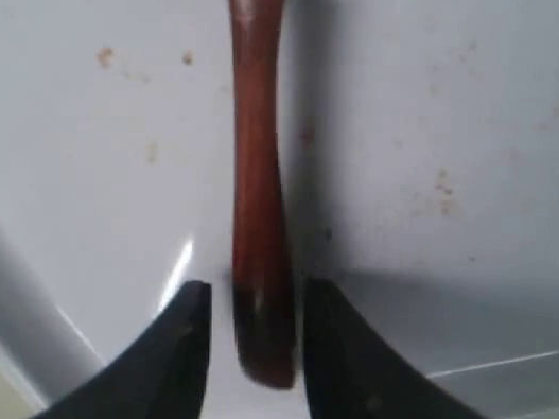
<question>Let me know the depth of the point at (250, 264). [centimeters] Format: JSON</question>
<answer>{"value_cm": 10.7}</answer>
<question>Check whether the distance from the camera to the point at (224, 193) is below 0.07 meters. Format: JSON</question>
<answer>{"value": false}</answer>
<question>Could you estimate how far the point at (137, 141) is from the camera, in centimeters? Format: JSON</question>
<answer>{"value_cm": 11.0}</answer>
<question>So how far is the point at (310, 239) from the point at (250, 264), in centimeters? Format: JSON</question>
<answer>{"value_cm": 2.3}</answer>
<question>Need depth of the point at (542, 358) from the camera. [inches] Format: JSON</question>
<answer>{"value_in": 5.8}</answer>
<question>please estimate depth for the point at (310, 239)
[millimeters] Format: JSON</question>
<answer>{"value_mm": 125}</answer>
